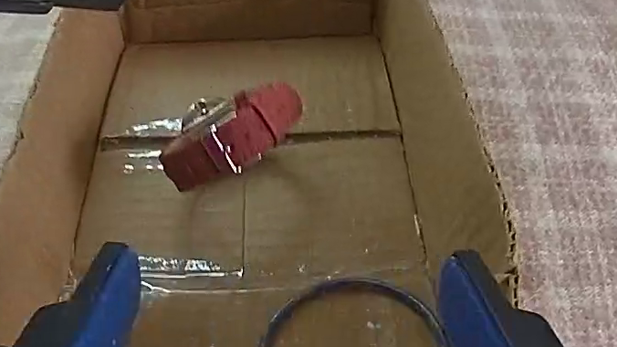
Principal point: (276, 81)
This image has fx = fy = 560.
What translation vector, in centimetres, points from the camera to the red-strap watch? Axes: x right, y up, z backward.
-2.3, -1.2, -23.9
